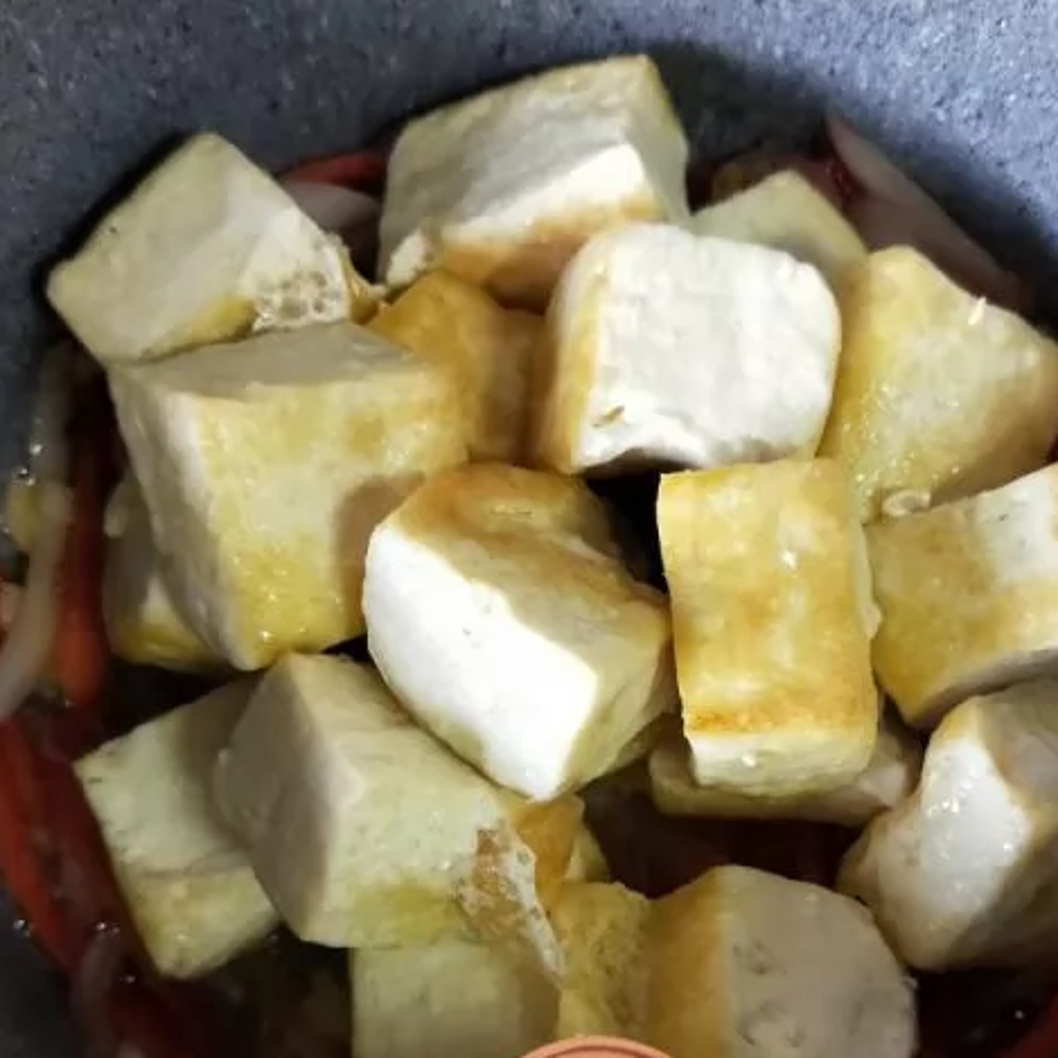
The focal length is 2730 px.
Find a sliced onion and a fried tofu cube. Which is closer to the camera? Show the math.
Sliced onion: at (39, 574), depth ~ 38.0 cm
Fried tofu cube: at (384, 822), depth ~ 34.5 cm
Compare the depths: 34.5 < 38.0
Closer to the camera: fried tofu cube
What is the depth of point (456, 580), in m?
0.34
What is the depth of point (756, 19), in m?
0.39
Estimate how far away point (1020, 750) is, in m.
0.36
